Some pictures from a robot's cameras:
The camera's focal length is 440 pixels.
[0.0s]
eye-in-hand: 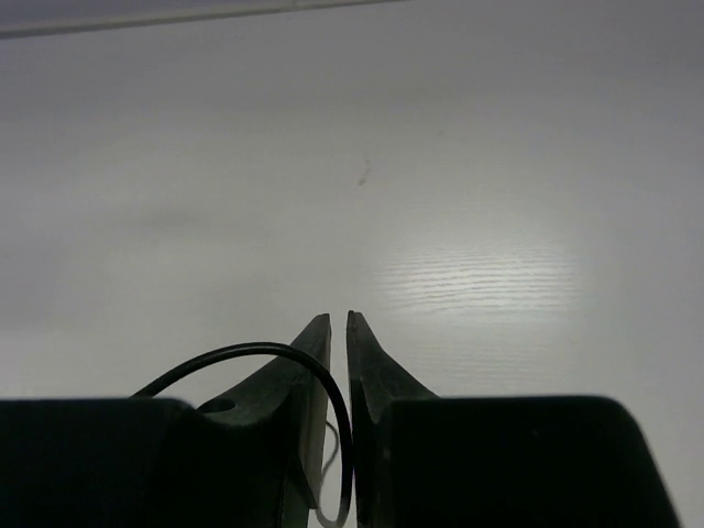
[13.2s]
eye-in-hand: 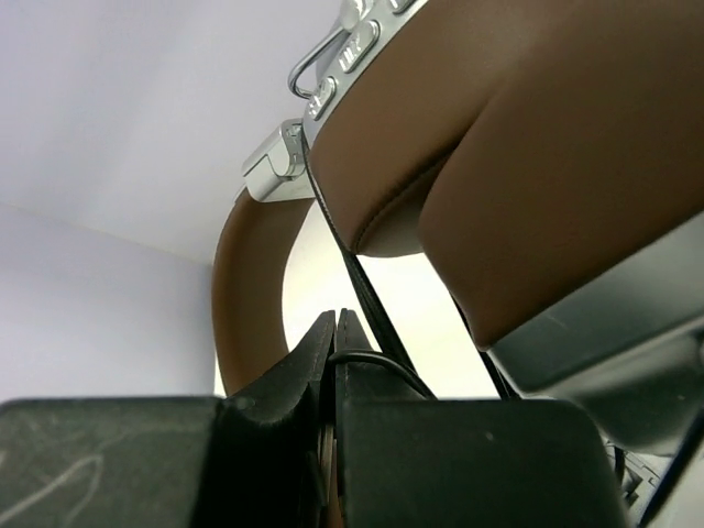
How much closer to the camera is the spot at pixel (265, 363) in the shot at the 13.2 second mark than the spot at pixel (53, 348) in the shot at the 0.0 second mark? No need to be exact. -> 21 cm
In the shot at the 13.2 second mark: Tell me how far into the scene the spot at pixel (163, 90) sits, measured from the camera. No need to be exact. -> 50 cm
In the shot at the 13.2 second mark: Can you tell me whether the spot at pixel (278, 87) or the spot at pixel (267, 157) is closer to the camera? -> The spot at pixel (267, 157)
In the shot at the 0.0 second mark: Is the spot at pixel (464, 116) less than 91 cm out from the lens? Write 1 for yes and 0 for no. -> 1
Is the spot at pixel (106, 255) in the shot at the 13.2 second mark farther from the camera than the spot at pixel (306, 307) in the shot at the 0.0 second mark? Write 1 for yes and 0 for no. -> 1
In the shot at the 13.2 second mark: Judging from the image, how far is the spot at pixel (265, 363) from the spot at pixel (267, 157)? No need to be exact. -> 8 cm
